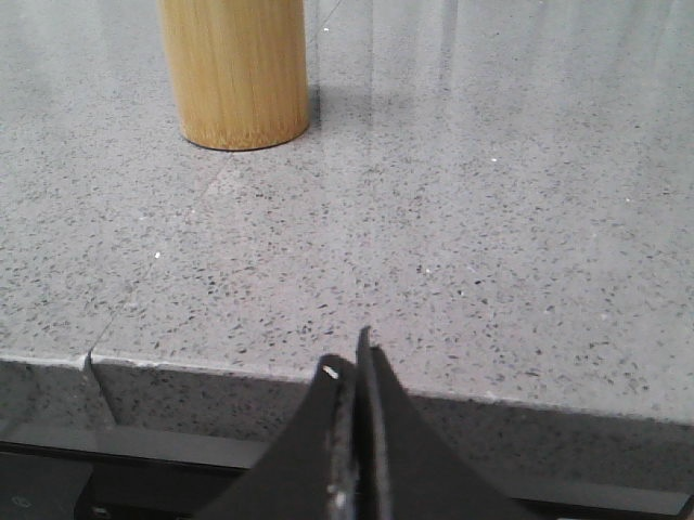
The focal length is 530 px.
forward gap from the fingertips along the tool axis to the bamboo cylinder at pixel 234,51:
20 cm.
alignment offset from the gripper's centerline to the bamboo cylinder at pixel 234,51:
Left: 6 cm; up: 7 cm.
